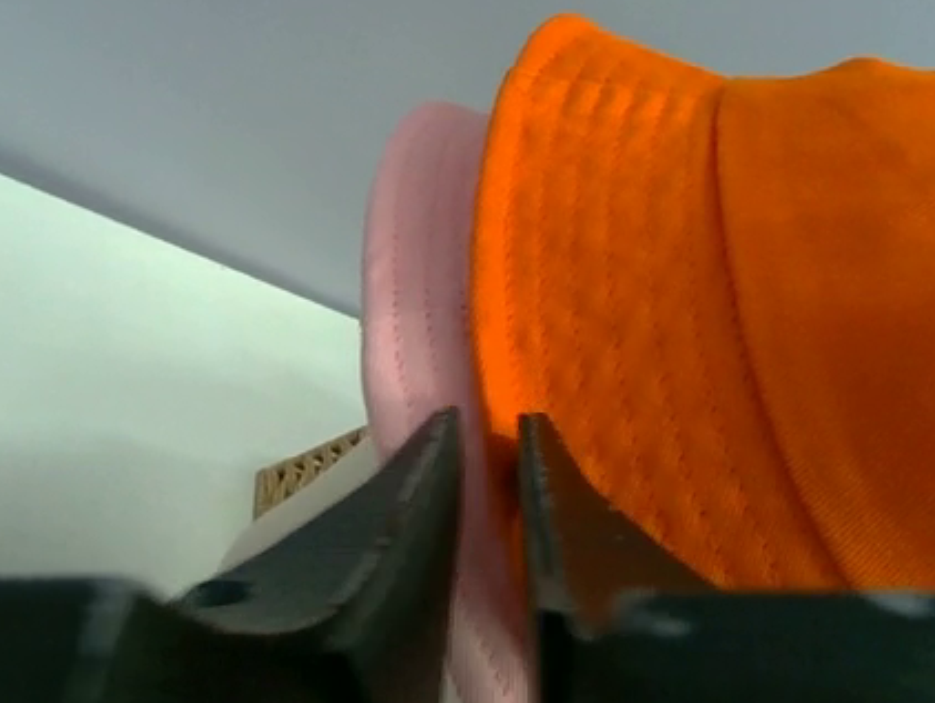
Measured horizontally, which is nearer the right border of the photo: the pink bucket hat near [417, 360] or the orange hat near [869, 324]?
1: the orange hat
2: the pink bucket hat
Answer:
1: the orange hat
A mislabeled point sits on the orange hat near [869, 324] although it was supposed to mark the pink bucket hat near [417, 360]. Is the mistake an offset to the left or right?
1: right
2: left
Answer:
1: right
